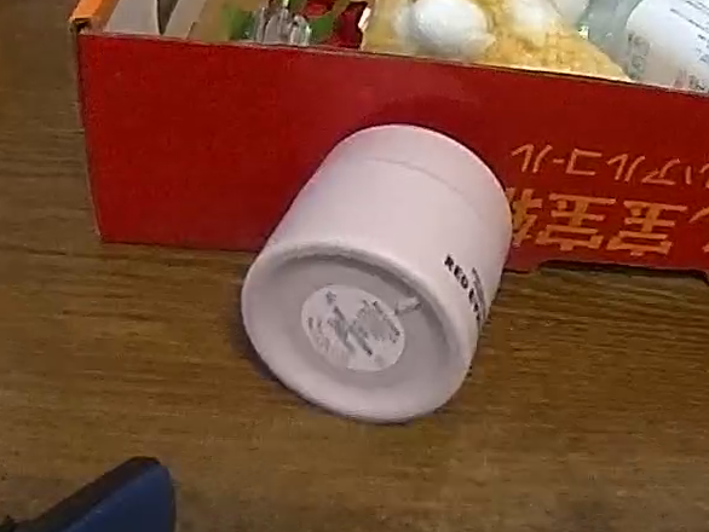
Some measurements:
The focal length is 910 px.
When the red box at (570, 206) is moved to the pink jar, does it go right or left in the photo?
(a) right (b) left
(b)
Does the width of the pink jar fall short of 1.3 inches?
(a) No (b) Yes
(a)
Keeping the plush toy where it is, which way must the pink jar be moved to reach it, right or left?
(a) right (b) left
(a)
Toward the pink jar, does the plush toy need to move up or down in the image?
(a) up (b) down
(b)
